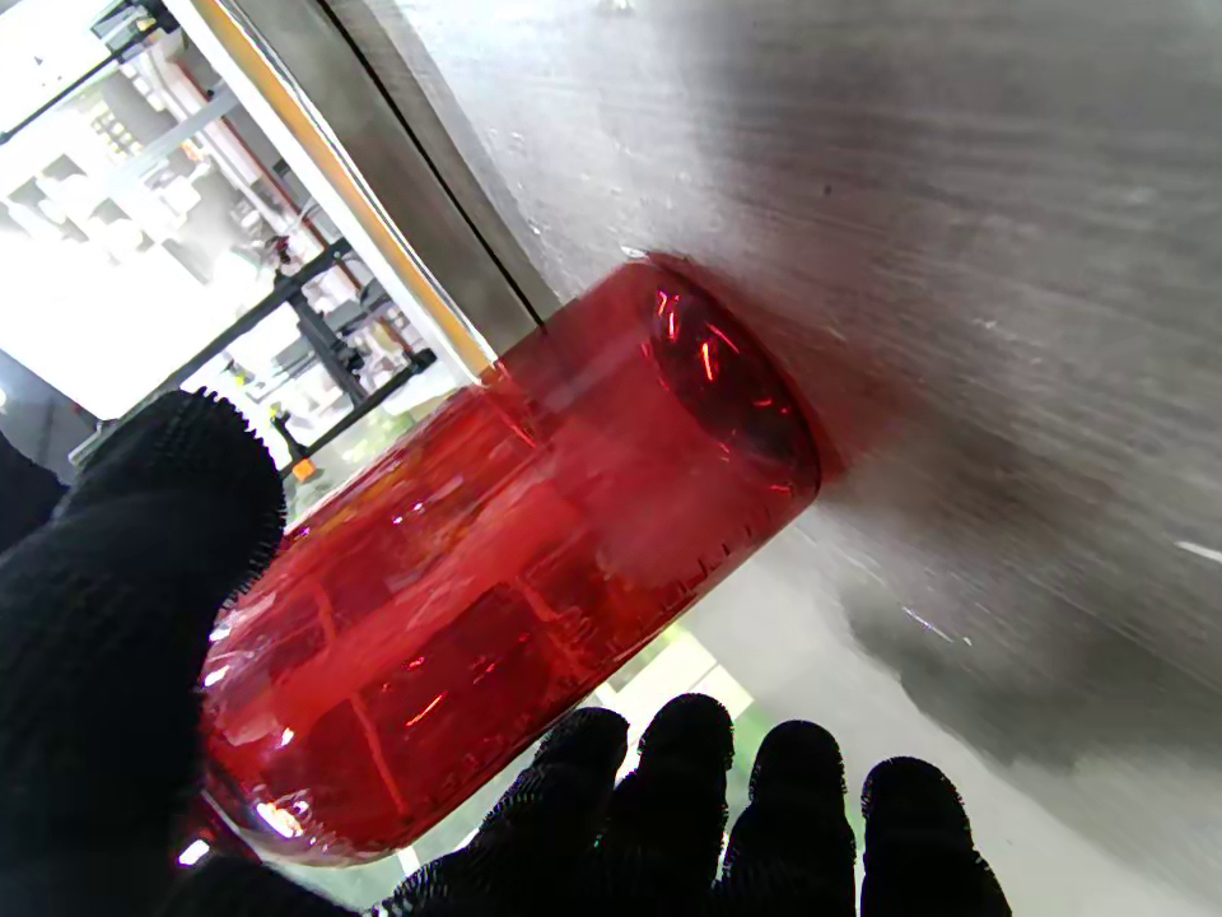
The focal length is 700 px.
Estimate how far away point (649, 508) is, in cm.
10.4
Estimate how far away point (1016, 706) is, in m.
0.117
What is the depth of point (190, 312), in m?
2.797
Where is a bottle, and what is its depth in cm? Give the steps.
Location: (471, 583)
Endpoints: (213, 801), (756, 344)
Span in the image = √((756 − 213)² + (801 − 344)²) = 710 px
Physical span ≈ 10.5 cm
Distance = focal length × physical span / span in the image = 700 × 10.5 / 710 = 10.4 cm
